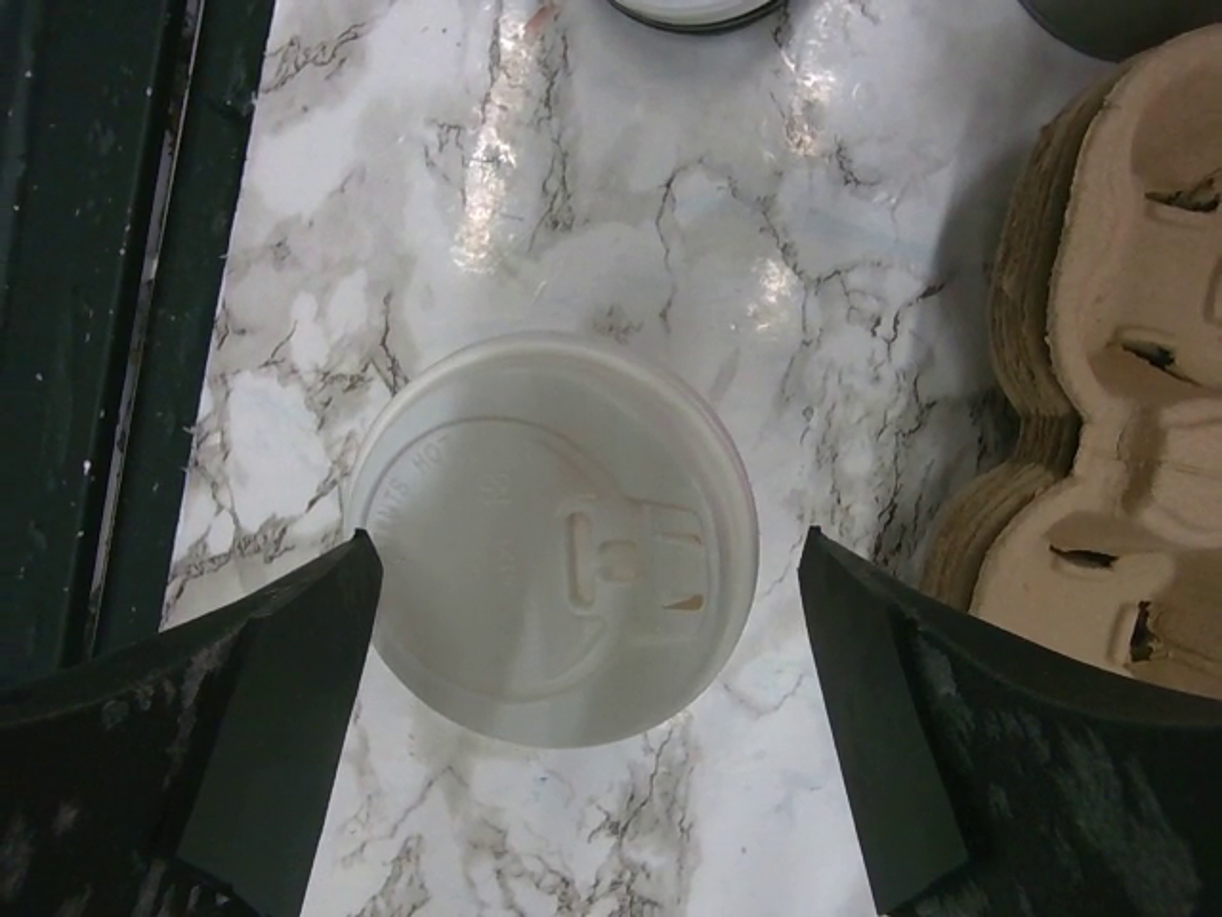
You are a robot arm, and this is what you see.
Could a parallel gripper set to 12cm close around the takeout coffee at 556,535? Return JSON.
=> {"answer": true}
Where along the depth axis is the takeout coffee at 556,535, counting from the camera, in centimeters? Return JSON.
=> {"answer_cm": 14.8}
